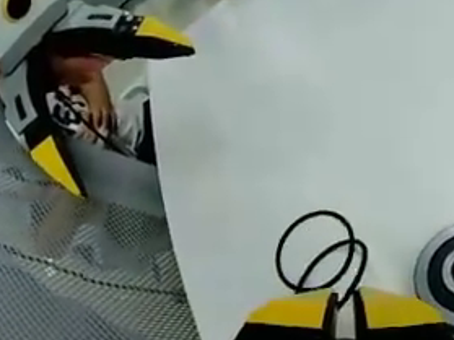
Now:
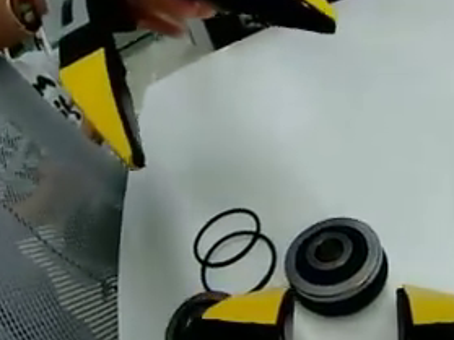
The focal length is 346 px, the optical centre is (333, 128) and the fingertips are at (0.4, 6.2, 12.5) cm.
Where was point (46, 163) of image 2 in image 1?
[55, 198]
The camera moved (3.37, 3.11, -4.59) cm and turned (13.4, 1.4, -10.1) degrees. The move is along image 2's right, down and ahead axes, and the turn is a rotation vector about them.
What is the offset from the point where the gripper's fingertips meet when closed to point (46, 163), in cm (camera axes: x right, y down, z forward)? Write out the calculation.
Match in image 1: (55, 198)
Lens distortion: large, but it mostly cancels out here
Corrected for the turn = (55, 198) rotated by (-13.4, -1.4, 10.1) degrees = (7, 233)
Disparity in y = 233 - 163 = 70 px
Pixels from centre = 233 - 128 = 105 px
Depth = (focal length * move down - pixels from centre * move ahead) / disparity = (346 * 3.11 - 105 * (-4.59)) / 70 = (1076.06 - (-481.95)) / 70 = 1558.01 / 70 = 22.3 cm
Right of the camera ≈ -25.1 cm
Down from the camera ≈ 3.1 cm
From the fingertips = (right, down, depth) - fingertips = (-25.1, 3.1, 22.3) - (0.4, 6.2, 12.5) = (-25.5, -3.1, 9.8) cm
Between the fingers? no
